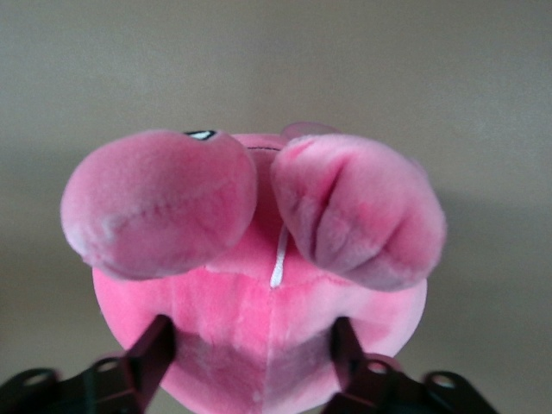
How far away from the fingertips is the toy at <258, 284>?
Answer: 5.3 cm
